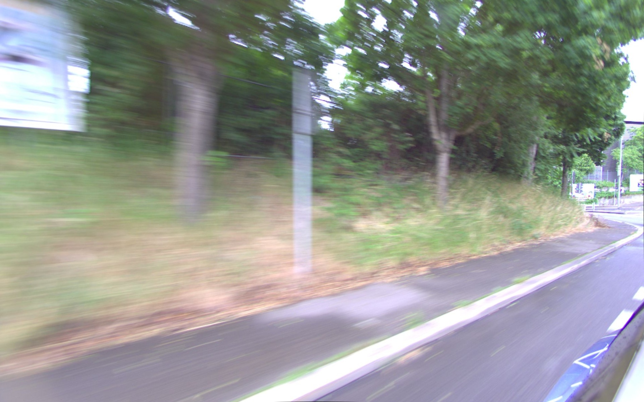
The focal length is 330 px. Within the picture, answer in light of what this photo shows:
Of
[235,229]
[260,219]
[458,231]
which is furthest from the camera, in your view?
[458,231]

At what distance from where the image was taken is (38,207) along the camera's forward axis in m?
4.28

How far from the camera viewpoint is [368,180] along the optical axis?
996cm

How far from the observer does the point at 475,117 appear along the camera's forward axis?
12949mm

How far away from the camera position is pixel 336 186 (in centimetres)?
797

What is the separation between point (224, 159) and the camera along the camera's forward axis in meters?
7.02

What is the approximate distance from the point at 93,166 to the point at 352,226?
188 inches

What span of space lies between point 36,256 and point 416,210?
27.0 feet

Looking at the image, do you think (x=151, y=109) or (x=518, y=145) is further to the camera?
(x=518, y=145)

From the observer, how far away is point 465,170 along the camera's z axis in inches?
611

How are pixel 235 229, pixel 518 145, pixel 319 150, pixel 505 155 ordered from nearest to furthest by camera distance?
pixel 235 229 < pixel 319 150 < pixel 518 145 < pixel 505 155

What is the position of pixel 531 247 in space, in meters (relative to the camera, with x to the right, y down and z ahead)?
(5.84, 1.33, 9.08)

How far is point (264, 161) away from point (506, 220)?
25.2ft

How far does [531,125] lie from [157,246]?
15.5m

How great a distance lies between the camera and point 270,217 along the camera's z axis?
20.6 feet

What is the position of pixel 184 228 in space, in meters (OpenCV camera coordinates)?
(-1.89, 0.42, 4.73)

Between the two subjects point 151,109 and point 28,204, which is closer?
point 28,204

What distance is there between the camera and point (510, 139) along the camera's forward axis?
14.8m

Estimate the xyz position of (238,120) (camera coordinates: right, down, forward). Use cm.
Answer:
(-180, -169, 758)

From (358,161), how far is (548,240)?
6477mm

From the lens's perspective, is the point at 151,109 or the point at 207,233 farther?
the point at 151,109

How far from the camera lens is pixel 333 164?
380 inches

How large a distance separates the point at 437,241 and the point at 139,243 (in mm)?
5963
